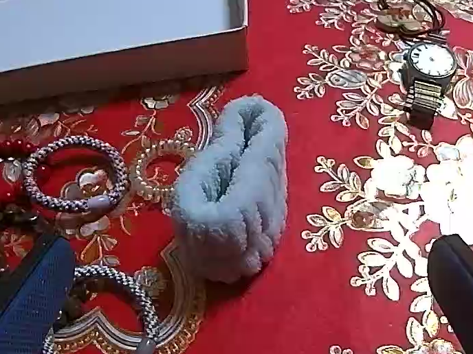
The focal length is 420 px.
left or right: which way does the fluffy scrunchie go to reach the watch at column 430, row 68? Right
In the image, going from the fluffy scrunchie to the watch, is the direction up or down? Up
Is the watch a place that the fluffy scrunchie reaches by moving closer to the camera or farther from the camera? Farther
